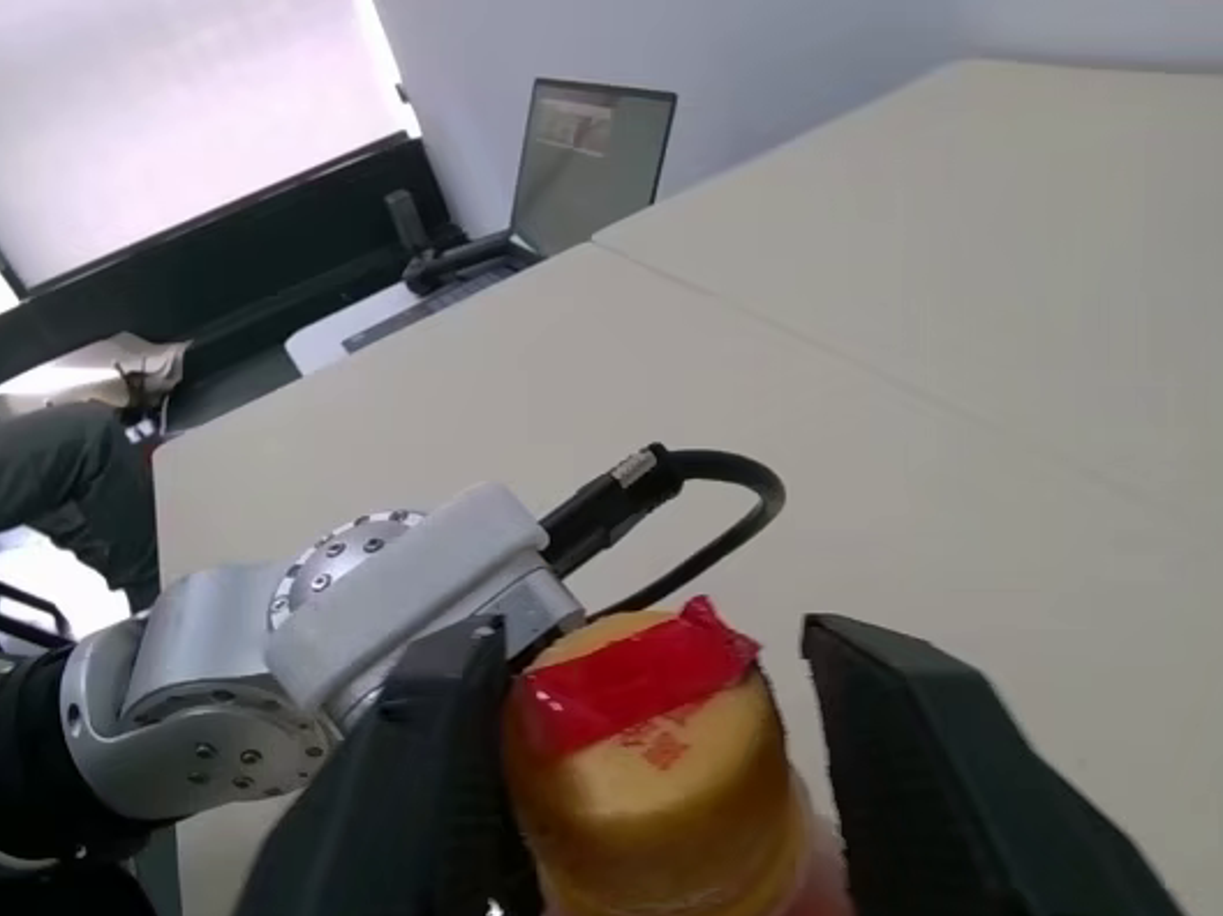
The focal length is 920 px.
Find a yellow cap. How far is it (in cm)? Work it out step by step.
Location: (662, 854)
Edge pixels: (531, 846), (800, 797)
Size in pixels = sqrt((800 - 531)**2 + (846 - 797)**2) = 273 px
True size ~ 2.7 cm
Depth = focal length * true size / size in pixels = 920 * 2.7 / 273 = 9.1 cm
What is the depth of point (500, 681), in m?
0.096
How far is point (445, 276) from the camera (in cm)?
112.1
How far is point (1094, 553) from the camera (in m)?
0.338
